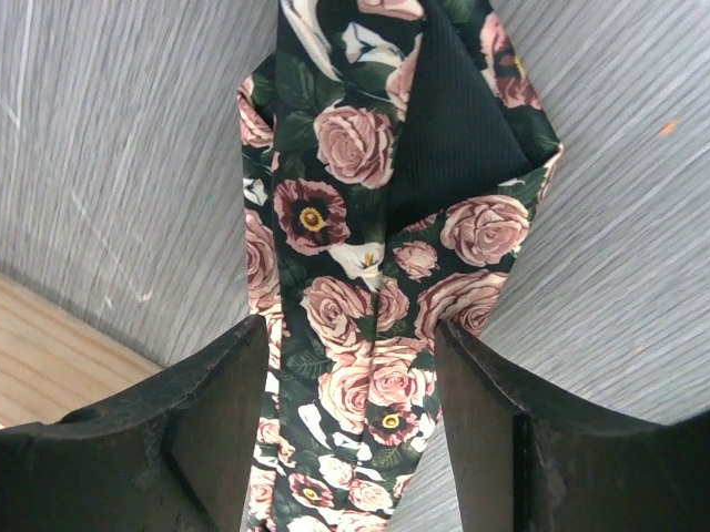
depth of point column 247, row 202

Somewhere near 13.2 cm.

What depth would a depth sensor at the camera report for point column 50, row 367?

I'd estimate 17.6 cm.

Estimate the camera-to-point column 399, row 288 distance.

Depth: 13.1 cm.

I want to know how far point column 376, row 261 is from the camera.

Its depth is about 12.3 cm.

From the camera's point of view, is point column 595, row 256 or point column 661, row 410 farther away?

Point column 661, row 410, I'd say.

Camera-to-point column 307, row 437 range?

Approximately 16.7 cm.

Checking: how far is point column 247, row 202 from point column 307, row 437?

Just about 8.6 cm.

